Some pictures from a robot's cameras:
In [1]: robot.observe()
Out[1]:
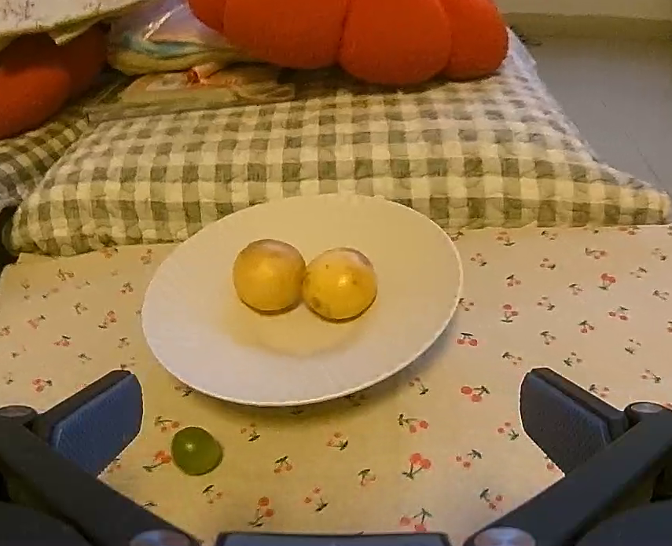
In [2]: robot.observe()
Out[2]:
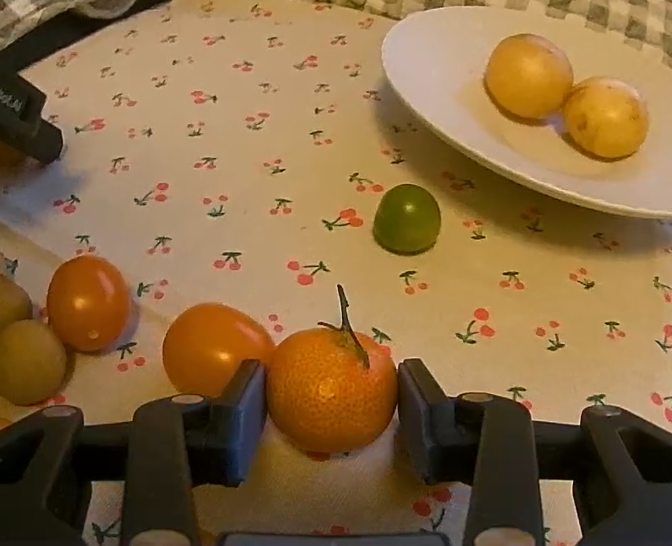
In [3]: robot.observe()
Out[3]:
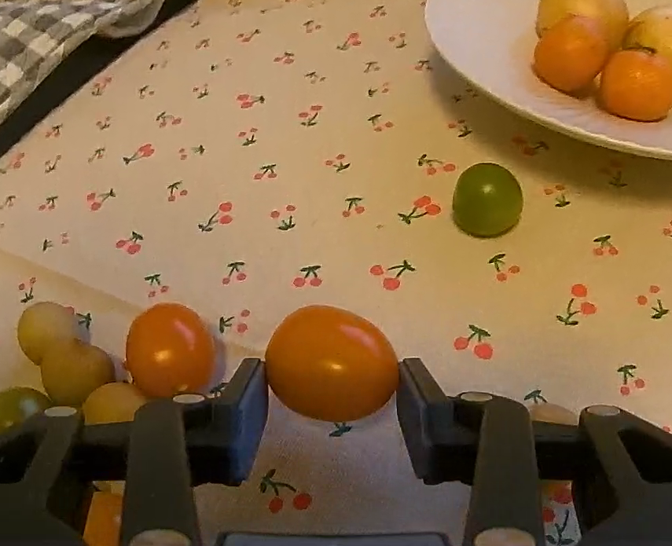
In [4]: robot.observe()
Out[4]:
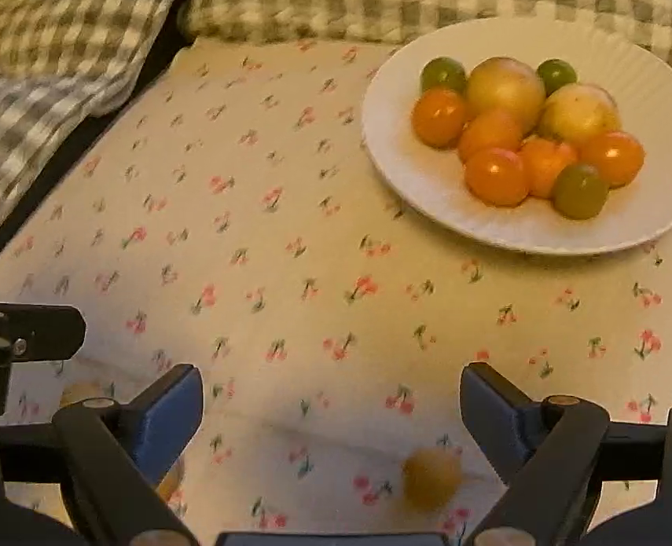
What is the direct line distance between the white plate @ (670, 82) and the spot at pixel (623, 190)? approx 0.096 m
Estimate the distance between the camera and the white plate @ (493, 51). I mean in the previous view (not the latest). Estimated at 0.272 m.
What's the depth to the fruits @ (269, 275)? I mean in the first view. 0.398 m, roughly.
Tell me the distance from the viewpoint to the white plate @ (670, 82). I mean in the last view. The white plate @ (670, 82) sits about 0.319 m away.
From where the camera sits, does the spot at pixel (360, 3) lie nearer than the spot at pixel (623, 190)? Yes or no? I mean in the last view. No
